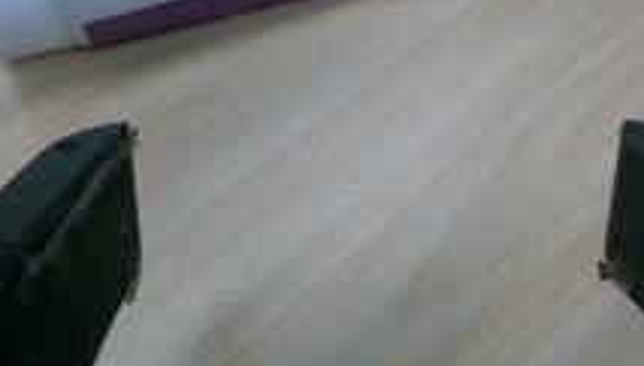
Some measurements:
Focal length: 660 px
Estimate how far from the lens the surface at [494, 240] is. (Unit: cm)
14
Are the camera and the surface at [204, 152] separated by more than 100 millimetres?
yes
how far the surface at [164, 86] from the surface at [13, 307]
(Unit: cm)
9
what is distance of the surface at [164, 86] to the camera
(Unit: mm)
153
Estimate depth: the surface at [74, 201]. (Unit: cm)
8
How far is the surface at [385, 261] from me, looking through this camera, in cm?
14
